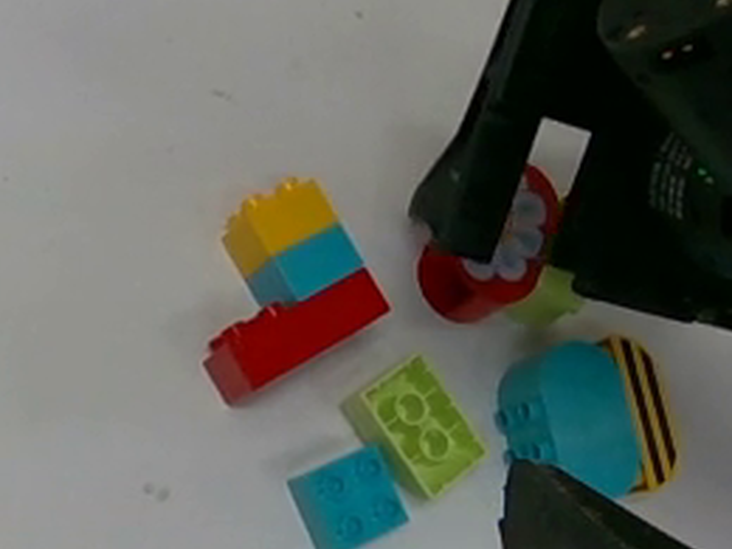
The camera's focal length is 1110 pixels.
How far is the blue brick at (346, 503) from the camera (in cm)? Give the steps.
Actual size ≈ 3.4 cm
Edges: (306, 521), (391, 484)
Size in pixels = √((391 − 306)² + (521 − 484)²) = 93 px
Depth = focal length × actual size / size in pixels = 1110 × 3.4 / 93 = 40.6 cm
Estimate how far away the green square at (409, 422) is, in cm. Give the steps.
Actual size ≈ 4.6 cm
Edges: (381, 380), (449, 483)
Size in pixels = √((449 − 381)² + (483 − 380)²) = 123 px
Depth = focal length × actual size / size in pixels = 1110 × 4.6 / 123 = 41.5 cm
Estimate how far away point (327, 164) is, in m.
0.448
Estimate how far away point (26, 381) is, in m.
0.389
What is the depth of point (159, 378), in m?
0.405
